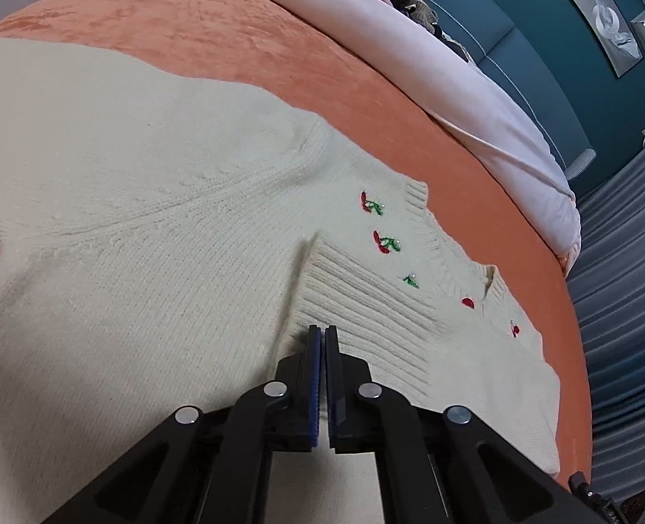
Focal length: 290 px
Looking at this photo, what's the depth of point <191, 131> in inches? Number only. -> 5.2
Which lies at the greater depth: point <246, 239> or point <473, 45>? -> point <473, 45>
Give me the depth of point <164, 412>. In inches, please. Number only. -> 3.1
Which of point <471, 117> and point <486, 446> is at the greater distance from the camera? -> point <471, 117>
